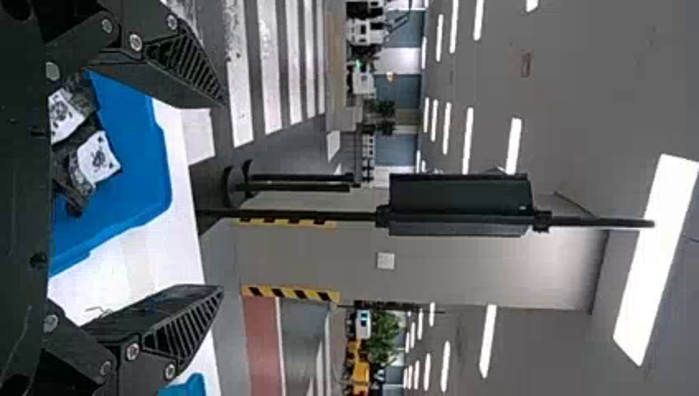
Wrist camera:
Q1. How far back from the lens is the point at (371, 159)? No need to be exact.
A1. Looks like 1103 cm.

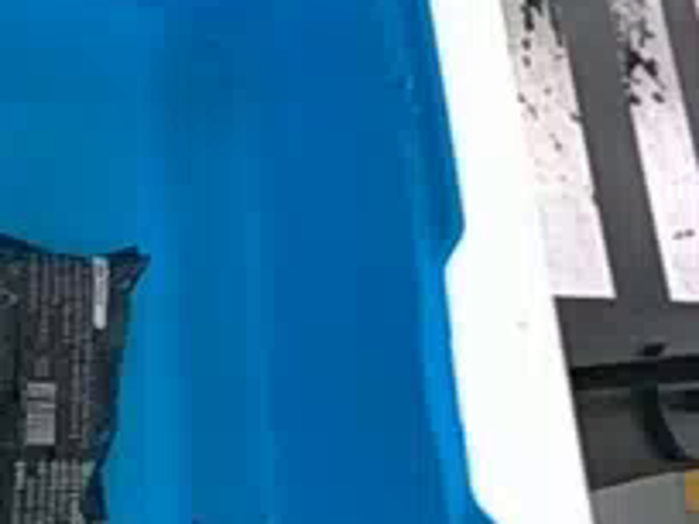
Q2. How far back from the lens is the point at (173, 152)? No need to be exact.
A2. Looks like 26 cm.

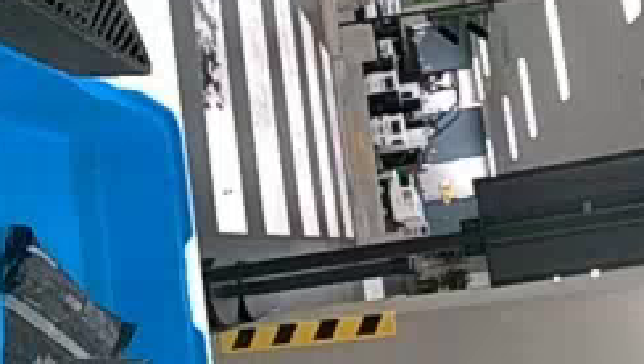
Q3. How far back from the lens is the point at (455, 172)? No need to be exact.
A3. Looks like 767 cm.

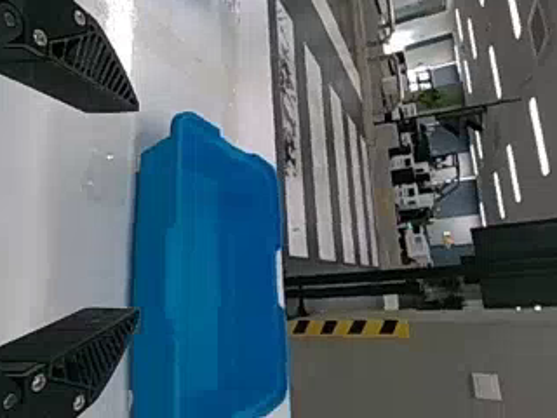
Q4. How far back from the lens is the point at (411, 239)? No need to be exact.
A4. Looks like 908 cm.

